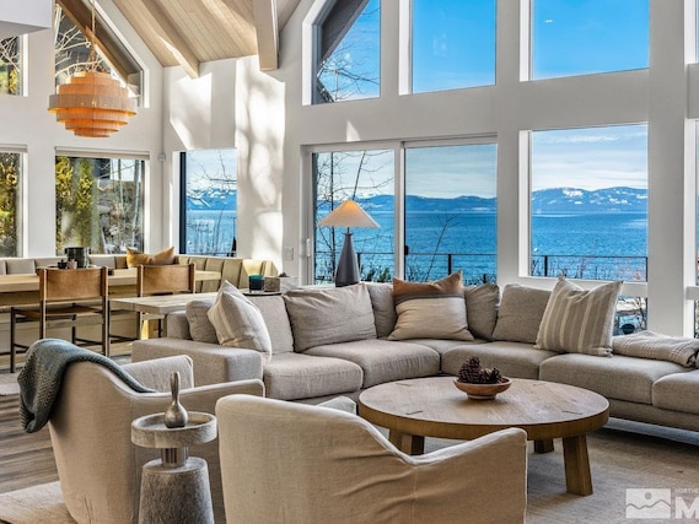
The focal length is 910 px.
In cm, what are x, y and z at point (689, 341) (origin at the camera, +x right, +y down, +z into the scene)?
(208, 49, 555)

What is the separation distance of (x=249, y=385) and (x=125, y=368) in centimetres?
68

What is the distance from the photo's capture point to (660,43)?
6421 millimetres

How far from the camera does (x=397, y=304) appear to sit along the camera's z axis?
666cm

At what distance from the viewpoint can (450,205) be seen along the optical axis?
7.90 metres

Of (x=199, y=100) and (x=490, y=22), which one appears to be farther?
(x=199, y=100)

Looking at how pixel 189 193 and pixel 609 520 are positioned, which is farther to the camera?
pixel 189 193

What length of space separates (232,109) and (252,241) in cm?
140

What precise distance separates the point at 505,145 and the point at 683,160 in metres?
1.52

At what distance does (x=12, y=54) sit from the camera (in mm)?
9392

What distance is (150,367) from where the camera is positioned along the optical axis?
416 centimetres

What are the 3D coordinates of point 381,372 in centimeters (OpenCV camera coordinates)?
(20, 70, 576)

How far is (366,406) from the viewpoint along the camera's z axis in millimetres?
4374

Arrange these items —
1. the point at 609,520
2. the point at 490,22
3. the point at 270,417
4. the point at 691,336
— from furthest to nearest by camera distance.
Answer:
1. the point at 490,22
2. the point at 691,336
3. the point at 609,520
4. the point at 270,417

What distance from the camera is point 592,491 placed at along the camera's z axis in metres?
4.24

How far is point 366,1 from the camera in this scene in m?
8.56

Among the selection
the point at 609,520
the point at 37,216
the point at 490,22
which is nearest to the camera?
the point at 609,520

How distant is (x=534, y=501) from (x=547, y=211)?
357 cm

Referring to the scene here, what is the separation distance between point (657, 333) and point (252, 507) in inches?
171

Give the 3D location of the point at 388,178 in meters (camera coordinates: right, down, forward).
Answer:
(0.36, -0.76, 8.33)

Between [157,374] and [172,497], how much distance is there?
1.63 m

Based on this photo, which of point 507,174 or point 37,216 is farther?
point 37,216

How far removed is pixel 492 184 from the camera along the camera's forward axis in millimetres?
7612
